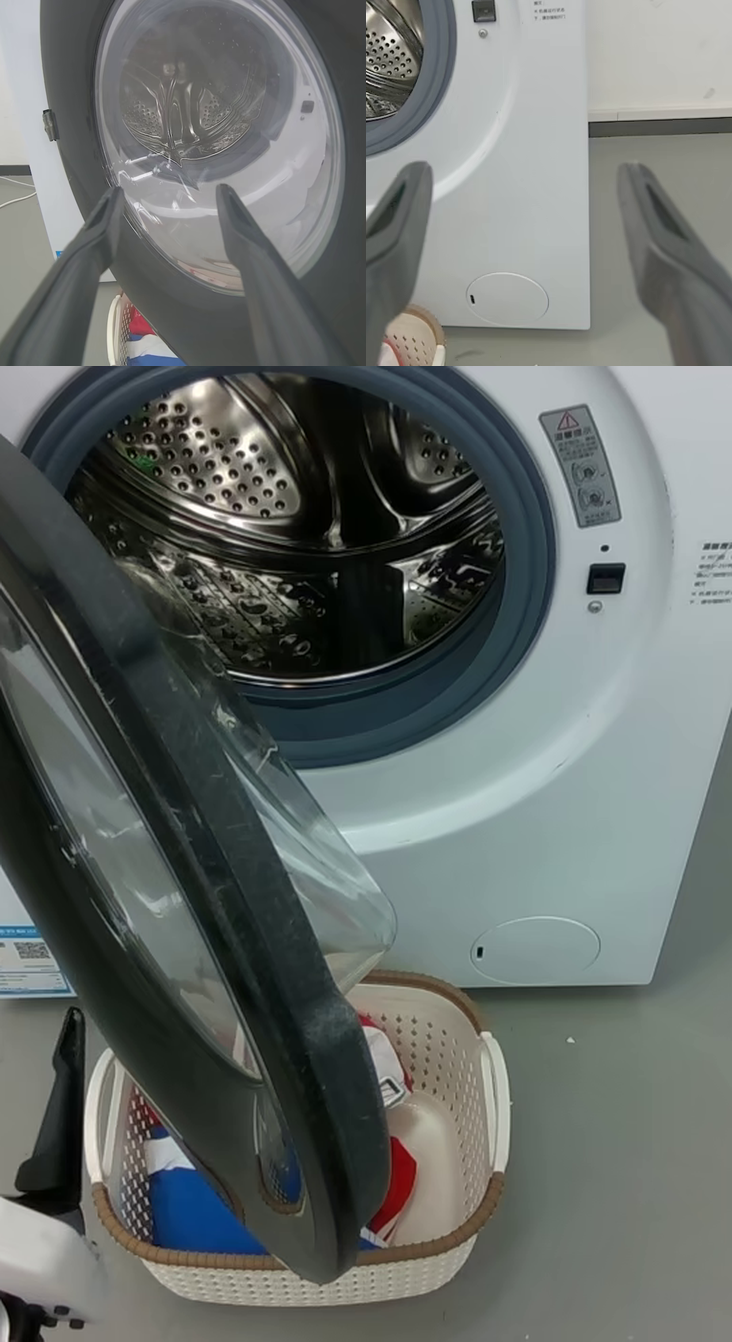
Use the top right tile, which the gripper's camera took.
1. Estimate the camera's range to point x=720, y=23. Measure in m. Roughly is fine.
Approx. 1.01 m
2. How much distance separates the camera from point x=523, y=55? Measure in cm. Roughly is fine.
Approx. 45 cm
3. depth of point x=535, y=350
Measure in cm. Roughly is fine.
Approx. 70 cm
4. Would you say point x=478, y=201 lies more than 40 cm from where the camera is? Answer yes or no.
Yes
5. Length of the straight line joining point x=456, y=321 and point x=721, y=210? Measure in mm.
Approx. 546 mm
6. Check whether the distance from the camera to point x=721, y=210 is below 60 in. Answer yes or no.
Yes
